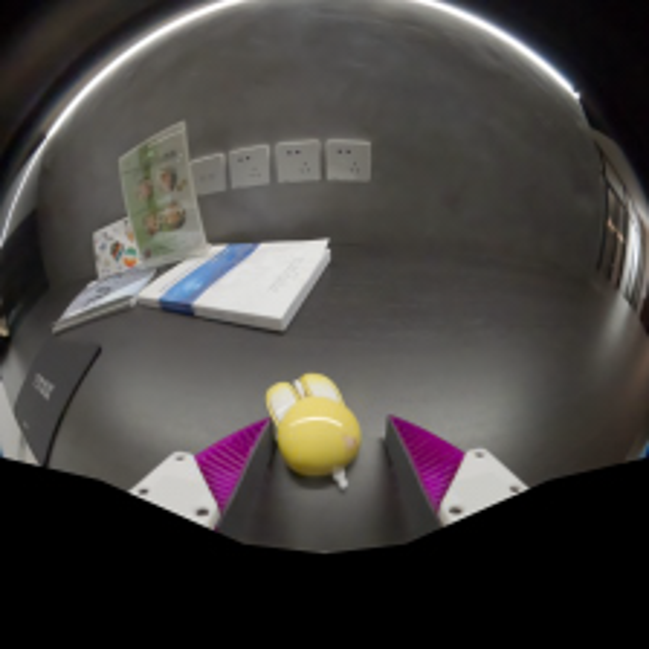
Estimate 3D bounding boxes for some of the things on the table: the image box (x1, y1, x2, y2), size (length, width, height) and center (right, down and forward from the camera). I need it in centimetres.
- yellow computer mouse: [267, 374, 362, 490], [8.7, 5.6, 5.0], [-0.8, 7.5, 17.3] cm

